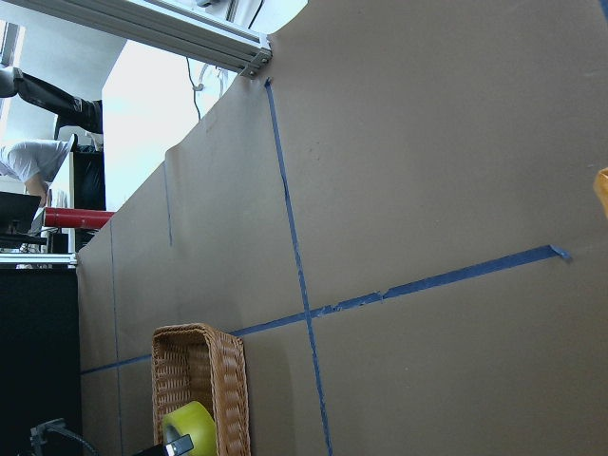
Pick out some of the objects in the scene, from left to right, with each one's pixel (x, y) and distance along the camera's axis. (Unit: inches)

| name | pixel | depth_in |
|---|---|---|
| aluminum profile beam | [12, 257] | 55.7 |
| red cylinder | [54, 217] | 55.4 |
| aluminum profile beam | [164, 25] | 21.8 |
| brown wicker basket | [204, 364] | 29.6 |

